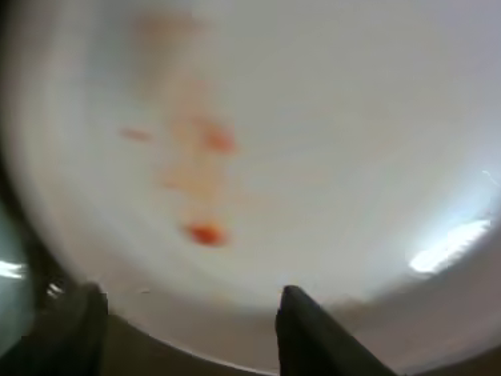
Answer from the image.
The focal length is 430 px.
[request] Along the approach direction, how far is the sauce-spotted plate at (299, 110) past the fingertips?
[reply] 2.8 inches
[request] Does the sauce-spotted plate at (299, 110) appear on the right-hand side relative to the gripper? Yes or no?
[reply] Yes
